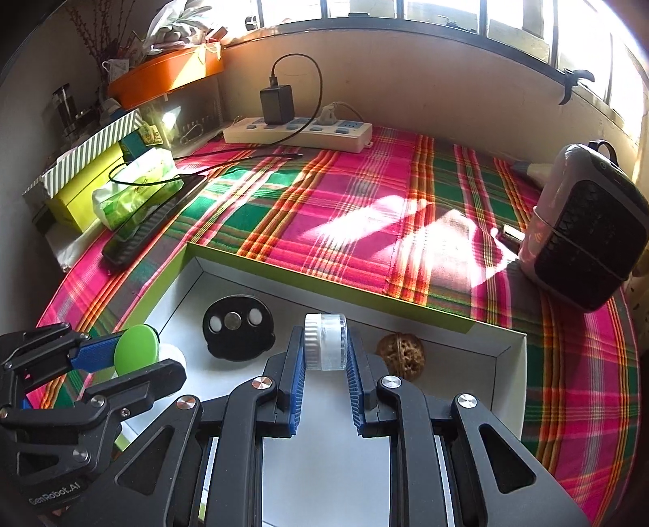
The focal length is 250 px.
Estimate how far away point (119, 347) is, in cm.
9.7
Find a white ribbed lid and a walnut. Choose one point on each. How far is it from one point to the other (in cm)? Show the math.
White ribbed lid: pixel (325, 341), depth ≈ 10.3 cm
Walnut: pixel (400, 355), depth ≈ 12.3 cm
Difference across the image ≈ 4.3 cm
Depth difference = 12.3 - 10.3 = 2.0 cm
Total distance = sqrt(difference across the image^2 + depth difference^2) = sqrt(4.3^2 + 2.0^2) = 4.7 cm
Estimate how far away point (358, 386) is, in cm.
7.9
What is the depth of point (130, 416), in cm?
6.9
